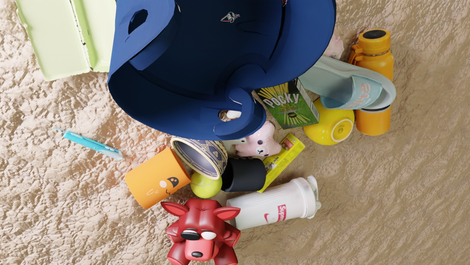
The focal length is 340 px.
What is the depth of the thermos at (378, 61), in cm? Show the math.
Opposite edges: (371, 29), (371, 135)
Real span across the view ≈ 23.2 cm
Apparent span = 135 − 29 = 106 px
Distance = focal length × real span ÷ apparent span = 340 × 23.2 ÷ 106 = 74.4 cm
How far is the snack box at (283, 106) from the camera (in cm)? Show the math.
Opposite edges: (255, 90), (318, 122)
Real span across the view ≈ 13.9 cm
Apparent span = √((318 − 255)² + (122 − 90)²) = 71 px
Distance = focal length × real span ÷ apparent span = 340 × 13.9 ÷ 71 = 66.6 cm
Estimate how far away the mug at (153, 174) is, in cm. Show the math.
Opposite edges: (132, 194), (182, 163)
Real span across the view ≈ 11.3 cm
Apparent span = √((182 − 132)² + (194 − 163)²) = 59 px
Distance = focal length × real span ÷ apparent span = 340 × 11.3 ÷ 59 = 65.1 cm
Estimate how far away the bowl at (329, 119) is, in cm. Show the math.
Opposite edges: (313, 103), (354, 117)
Real span across the view ≈ 9.9 cm
Apparent span = √((354 − 313)² + (117 − 103)²) = 43 px
Distance = focal length × real span ÷ apparent span = 340 × 9.9 ÷ 43 = 78.3 cm
